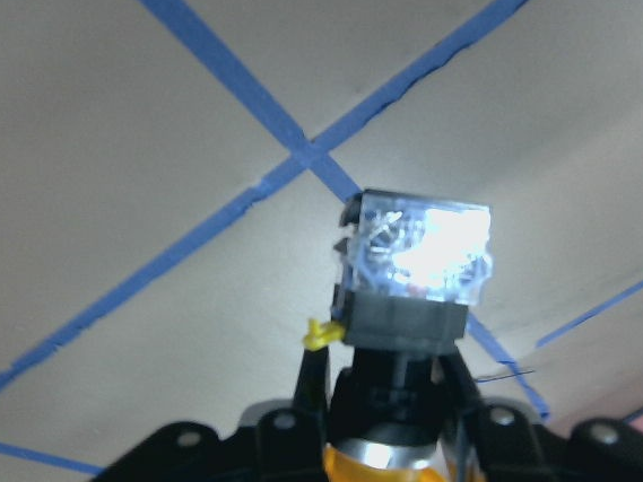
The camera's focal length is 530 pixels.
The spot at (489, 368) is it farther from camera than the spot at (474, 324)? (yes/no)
Yes.

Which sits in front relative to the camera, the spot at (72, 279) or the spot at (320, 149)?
spot at (320, 149)

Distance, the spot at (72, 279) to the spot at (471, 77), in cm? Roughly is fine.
19

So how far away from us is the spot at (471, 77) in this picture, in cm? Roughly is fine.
19

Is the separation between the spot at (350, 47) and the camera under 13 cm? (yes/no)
No.

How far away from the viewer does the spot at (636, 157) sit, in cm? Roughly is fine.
24

